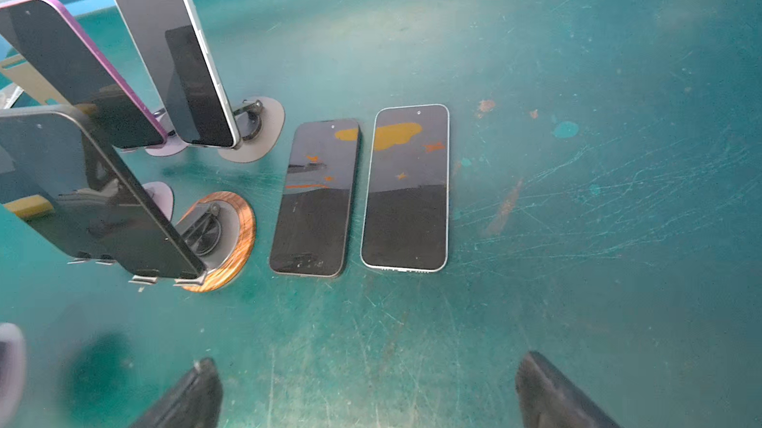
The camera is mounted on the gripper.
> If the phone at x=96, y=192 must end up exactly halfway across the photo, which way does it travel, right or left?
right
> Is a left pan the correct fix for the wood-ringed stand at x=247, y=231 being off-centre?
yes
